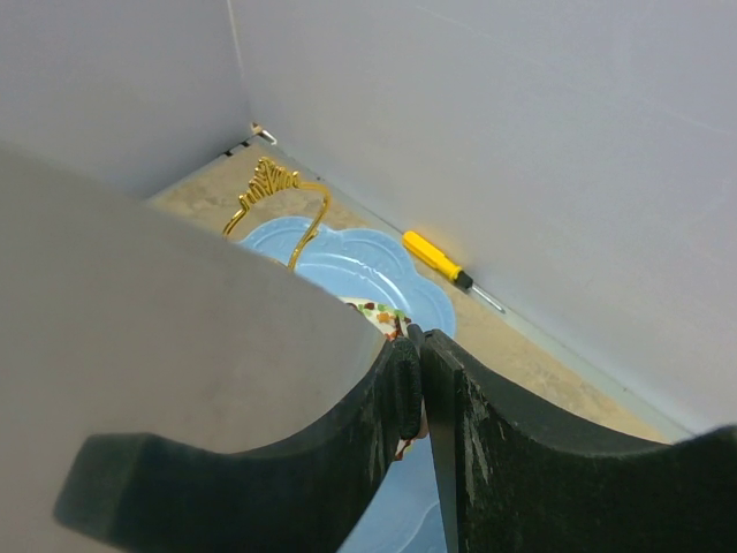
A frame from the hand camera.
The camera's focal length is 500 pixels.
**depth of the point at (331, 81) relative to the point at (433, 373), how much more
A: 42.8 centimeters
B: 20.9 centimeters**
A

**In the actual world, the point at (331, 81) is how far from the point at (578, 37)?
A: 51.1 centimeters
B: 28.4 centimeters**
B

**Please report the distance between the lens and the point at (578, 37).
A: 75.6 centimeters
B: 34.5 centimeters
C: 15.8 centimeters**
B

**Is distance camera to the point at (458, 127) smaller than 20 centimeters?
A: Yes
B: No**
B

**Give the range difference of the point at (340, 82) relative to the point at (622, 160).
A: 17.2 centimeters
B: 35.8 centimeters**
A

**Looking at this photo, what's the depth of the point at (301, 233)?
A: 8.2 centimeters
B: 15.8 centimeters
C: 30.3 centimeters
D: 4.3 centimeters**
C

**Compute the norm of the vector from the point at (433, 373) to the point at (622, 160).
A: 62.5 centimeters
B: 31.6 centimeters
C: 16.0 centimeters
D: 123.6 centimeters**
B

